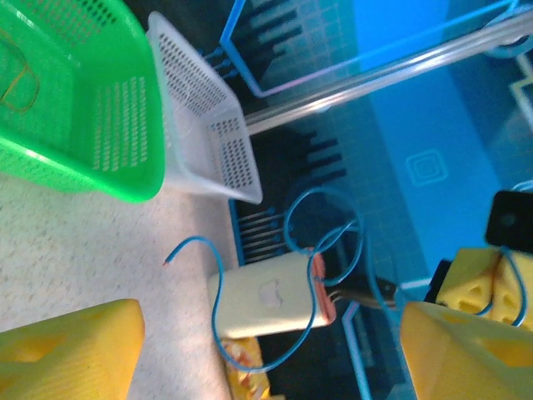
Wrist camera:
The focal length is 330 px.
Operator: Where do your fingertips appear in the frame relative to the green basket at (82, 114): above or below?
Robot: Below
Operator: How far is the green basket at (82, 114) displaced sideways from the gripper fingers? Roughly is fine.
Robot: 240 mm to the left
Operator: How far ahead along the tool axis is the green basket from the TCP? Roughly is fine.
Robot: About 338 mm
